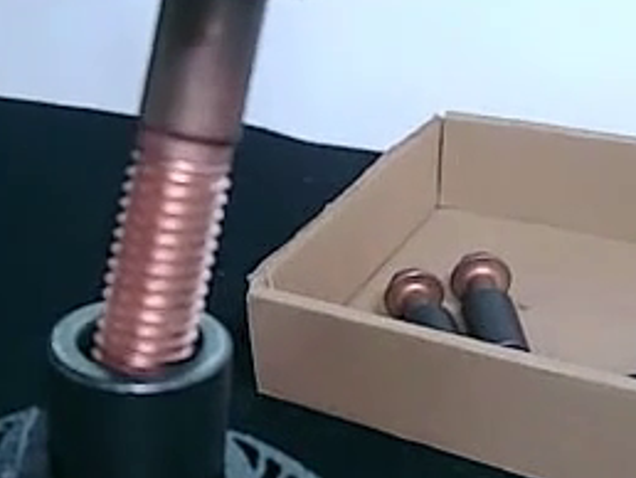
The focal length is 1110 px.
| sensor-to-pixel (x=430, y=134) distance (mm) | 449 |
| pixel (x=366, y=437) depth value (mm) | 340 |
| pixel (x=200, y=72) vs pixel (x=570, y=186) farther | pixel (x=570, y=186) |
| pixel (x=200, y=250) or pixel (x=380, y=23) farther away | pixel (x=380, y=23) |
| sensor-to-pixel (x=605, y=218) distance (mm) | 438 |
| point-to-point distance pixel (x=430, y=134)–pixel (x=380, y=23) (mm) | 78 |
